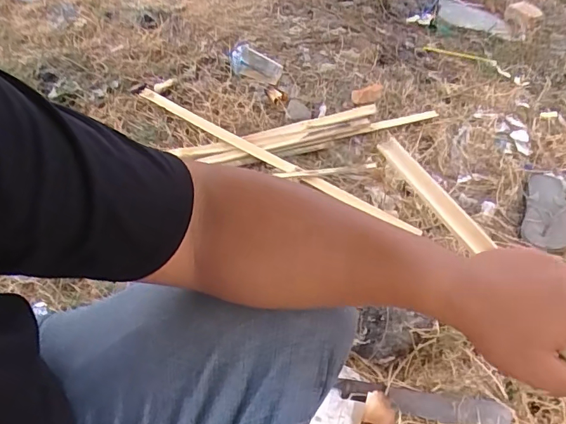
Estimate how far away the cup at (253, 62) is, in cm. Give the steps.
Edges: (230, 52), (278, 81)
Real size ≈ 16.3 cm
Size in pixels = √((278 - 230)² + (81 - 52)²) = 56 px
Focal length ≈ 460 px
Distance from the camera = focal length × real size / size in pixels = 460 × 16.3 / 56 = 133.9 cm
